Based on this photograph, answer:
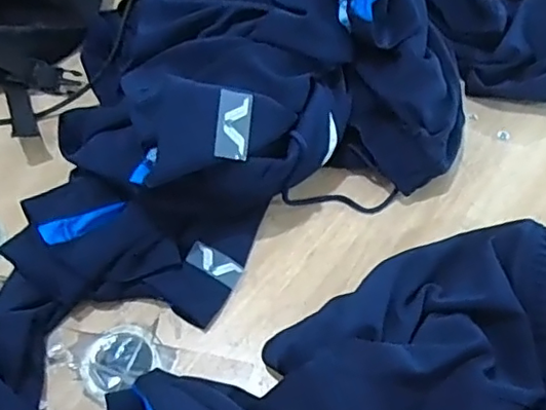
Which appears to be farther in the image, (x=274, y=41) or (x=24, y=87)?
(x=24, y=87)

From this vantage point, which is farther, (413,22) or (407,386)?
(413,22)

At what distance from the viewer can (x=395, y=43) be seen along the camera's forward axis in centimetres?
57.7

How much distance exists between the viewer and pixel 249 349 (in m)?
0.504

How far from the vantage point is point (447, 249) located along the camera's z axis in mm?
501

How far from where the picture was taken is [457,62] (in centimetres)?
64.5

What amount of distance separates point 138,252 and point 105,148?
0.101 meters

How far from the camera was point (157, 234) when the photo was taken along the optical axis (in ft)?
1.799

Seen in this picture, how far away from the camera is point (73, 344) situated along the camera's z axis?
0.516 meters

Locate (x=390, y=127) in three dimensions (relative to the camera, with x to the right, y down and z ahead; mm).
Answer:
(114, -72, 574)

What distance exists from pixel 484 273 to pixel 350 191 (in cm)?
16.5

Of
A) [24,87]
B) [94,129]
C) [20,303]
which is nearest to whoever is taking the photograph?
[20,303]

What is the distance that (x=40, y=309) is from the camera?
0.515 meters

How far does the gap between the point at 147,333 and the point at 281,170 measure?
184mm

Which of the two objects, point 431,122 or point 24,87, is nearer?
point 431,122

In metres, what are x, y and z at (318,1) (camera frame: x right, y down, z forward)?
(0.043, -0.184, 0.563)

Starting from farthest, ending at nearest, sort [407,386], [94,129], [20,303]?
[94,129]
[20,303]
[407,386]

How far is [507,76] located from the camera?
626 millimetres

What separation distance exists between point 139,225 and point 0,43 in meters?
0.273

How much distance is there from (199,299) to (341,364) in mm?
165

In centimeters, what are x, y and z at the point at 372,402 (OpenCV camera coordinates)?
(7.0, 13.9, 40.6)

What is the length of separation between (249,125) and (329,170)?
12.5 cm

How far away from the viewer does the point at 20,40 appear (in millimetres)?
672
